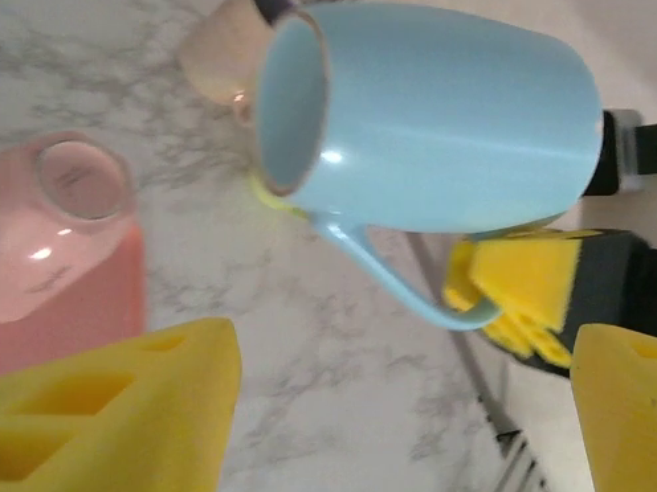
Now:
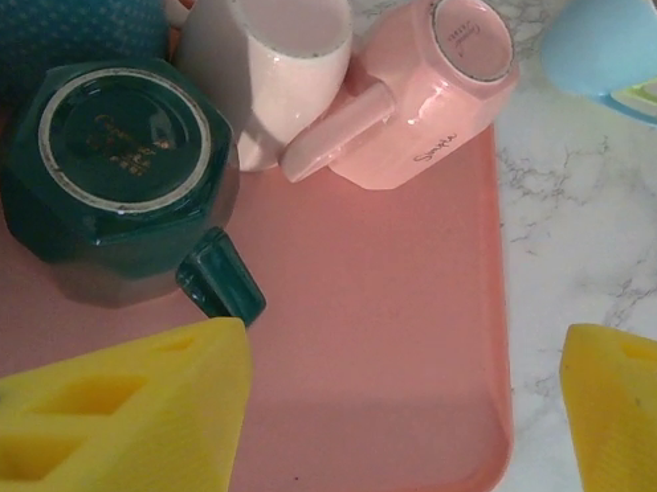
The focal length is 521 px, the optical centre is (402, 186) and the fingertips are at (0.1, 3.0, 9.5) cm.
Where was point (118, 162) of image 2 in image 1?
out of view
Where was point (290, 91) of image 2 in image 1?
out of view
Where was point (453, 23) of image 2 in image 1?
[61, 168]
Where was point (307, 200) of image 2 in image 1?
out of view
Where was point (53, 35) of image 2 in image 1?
out of view
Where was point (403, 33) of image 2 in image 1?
[3, 178]
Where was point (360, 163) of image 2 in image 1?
out of view
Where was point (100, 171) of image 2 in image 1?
out of view
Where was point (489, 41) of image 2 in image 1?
[100, 183]
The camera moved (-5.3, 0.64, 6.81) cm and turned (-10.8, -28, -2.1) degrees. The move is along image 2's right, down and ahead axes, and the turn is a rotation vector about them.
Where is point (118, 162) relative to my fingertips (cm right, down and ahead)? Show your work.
Match in image 1: out of view, so can't triangulate
Depth by eye: about 15.3 cm
Right of the camera = (x - centre x) * depth / focal length = (118 - 402) * 15.3 / 521 = -8.3 cm
Down from the camera = (y - centre y) * depth / focal length = (162 - 186) * 15.3 / 521 = -0.7 cm
Offset = (right, down, depth) - fingertips = (-8.3, -0.7, 15.3) - (0.1, 3.0, 9.5) = (-8.4, -3.7, 5.8) cm
Between the fingers? no
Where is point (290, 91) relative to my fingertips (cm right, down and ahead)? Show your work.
Match in image 1: out of view, so can't triangulate
Depth by eye: about 21.7 cm
Right of the camera = (x - centre x) * depth / focal length = (290 - 402) * 21.7 / 521 = -4.7 cm
Down from the camera = (y - centre y) * depth / focal length = (91 - 186) * 21.7 / 521 = -4.0 cm
Offset = (right, down, depth) - fingertips = (-4.7, -4.0, 21.7) - (0.1, 3.0, 9.5) = (-4.8, -7.0, 12.2) cm
Between the fingers? no
